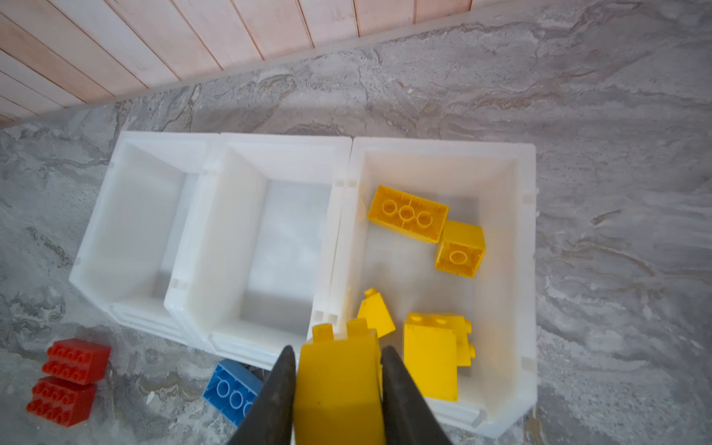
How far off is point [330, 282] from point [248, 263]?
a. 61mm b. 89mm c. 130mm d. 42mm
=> c. 130mm
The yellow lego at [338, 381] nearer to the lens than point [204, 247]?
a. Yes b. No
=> a. Yes
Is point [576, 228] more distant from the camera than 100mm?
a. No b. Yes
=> b. Yes
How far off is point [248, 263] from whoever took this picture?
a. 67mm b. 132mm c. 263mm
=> c. 263mm
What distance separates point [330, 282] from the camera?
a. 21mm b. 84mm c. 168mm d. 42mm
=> c. 168mm
